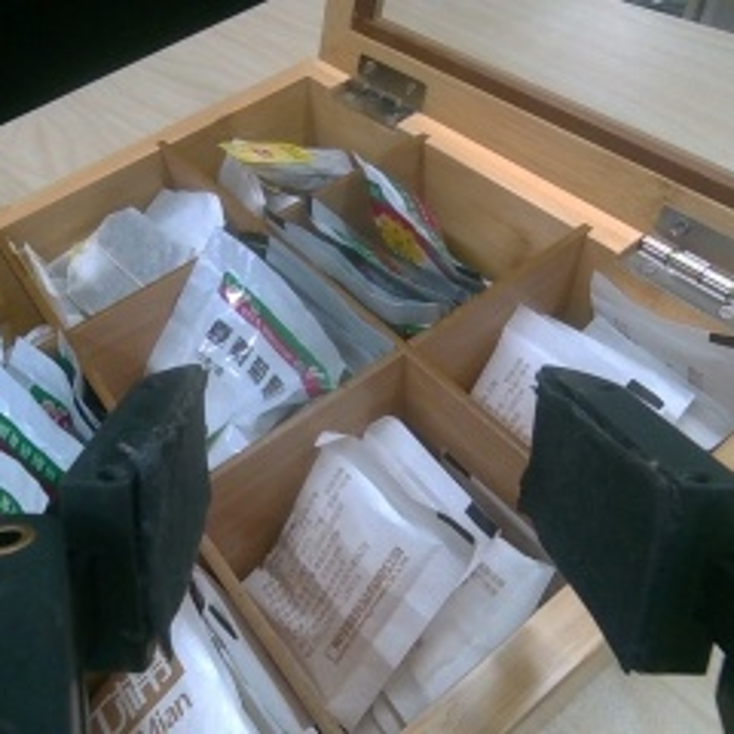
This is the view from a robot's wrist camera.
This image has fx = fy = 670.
the hinged lid seen at 662,114 depth (from camera) - 0.350 m
the metal hinge seen at 383,93 width, estimated - 0.020 m
viewer distance to the metal hinge seen at 383,93 - 0.255 m
